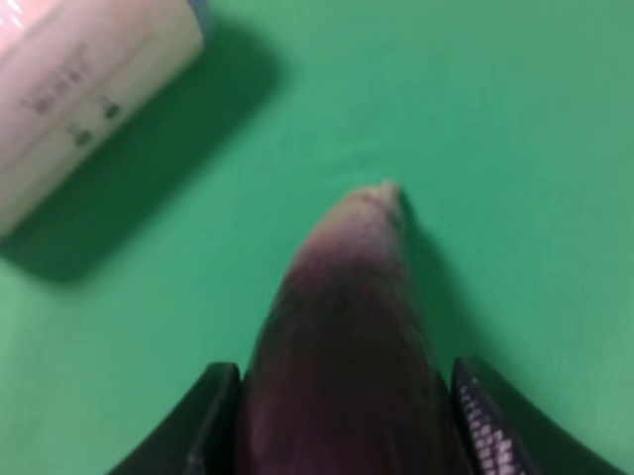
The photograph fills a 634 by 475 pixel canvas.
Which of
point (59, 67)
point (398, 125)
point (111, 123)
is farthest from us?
point (398, 125)

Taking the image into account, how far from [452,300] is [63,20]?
0.471 ft

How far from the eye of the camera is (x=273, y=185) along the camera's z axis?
21.3 cm

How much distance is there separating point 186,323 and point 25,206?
0.205ft

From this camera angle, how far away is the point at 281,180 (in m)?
0.21

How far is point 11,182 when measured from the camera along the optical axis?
0.18m

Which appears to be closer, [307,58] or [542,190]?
[542,190]

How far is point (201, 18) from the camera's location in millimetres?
202

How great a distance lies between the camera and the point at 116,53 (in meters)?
0.18

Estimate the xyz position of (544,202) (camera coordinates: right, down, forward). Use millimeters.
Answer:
(76, -12, 206)

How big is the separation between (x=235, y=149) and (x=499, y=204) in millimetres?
95

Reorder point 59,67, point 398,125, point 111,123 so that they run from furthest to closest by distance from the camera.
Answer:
point 398,125 > point 111,123 > point 59,67

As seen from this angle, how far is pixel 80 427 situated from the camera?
18.8cm

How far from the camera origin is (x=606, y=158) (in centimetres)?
21.1

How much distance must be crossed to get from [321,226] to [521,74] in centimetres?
9.6

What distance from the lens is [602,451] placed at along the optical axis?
17.9cm

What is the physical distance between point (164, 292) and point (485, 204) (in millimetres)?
112

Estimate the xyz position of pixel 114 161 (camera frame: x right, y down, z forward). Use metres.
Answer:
(-0.074, -0.028, 0.219)

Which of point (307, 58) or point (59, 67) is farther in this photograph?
point (307, 58)

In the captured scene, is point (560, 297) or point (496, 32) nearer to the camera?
point (560, 297)

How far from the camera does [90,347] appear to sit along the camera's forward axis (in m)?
0.20

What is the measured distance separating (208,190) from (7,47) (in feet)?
0.24

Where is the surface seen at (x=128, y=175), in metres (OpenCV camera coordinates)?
(-0.068, -0.023, 0.217)
